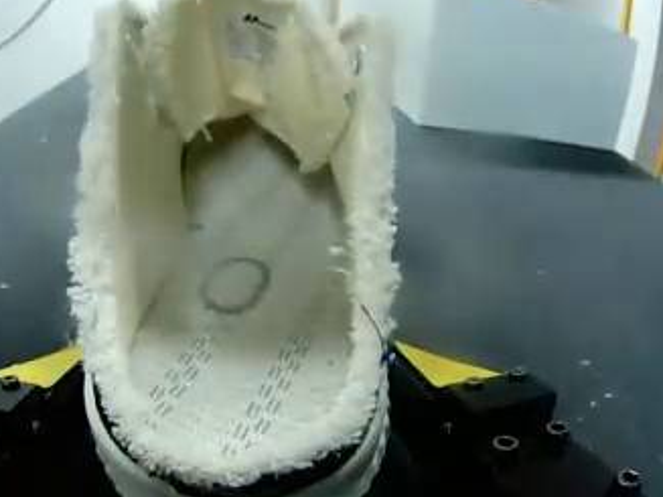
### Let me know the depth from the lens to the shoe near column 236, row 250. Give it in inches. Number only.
6.4

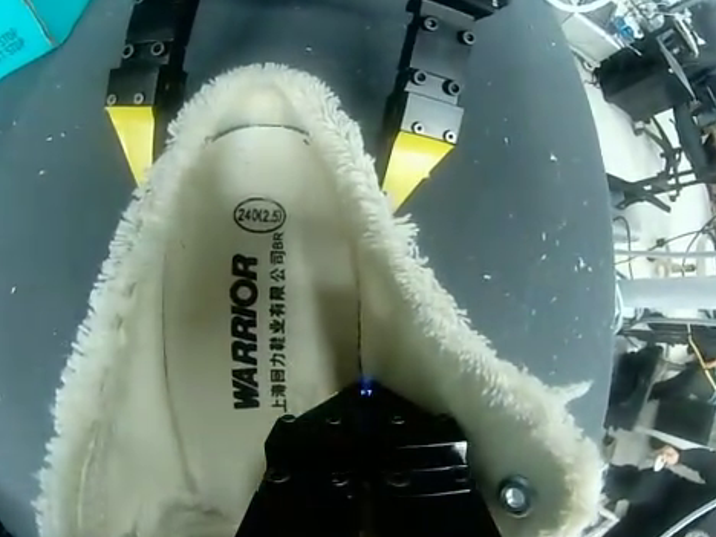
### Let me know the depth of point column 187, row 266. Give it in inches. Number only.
4.1

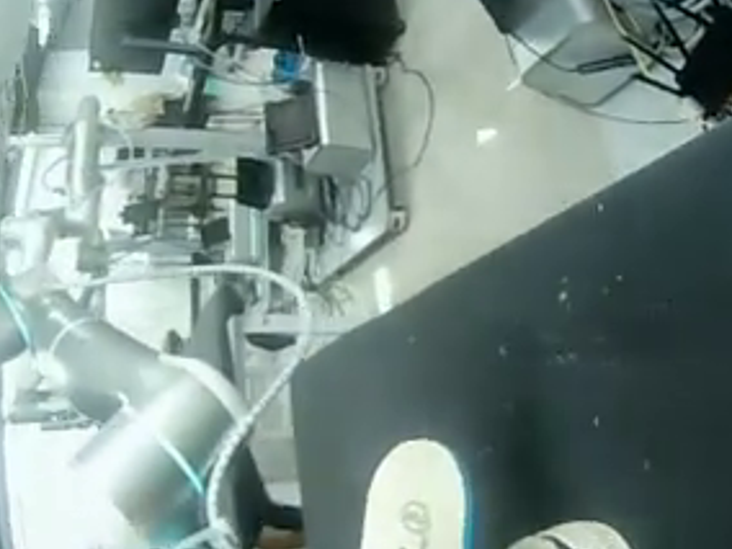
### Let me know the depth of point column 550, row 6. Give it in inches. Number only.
35.3

